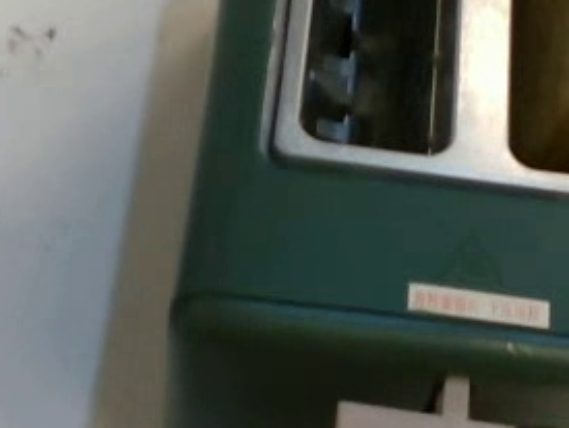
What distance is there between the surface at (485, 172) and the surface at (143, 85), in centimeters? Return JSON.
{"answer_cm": 22.2}
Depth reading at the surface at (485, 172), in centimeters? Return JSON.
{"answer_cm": 27.4}
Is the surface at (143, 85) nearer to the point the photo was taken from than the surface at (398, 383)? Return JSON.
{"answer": false}
